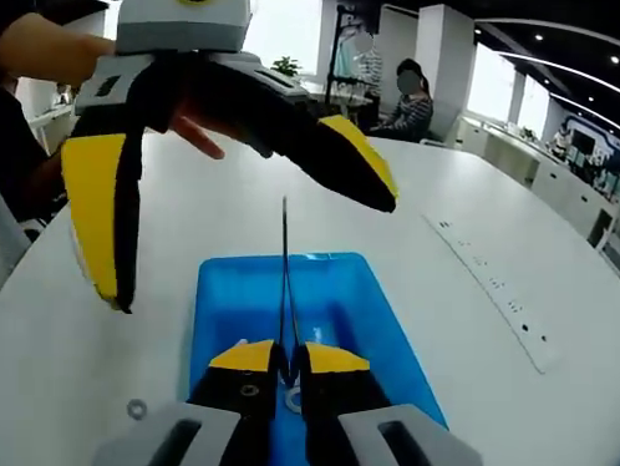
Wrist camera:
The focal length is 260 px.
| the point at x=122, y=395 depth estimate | 12cm |
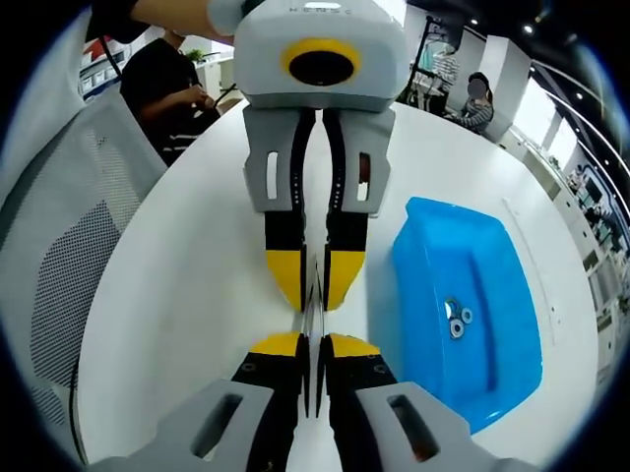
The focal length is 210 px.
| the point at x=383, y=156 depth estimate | 10cm |
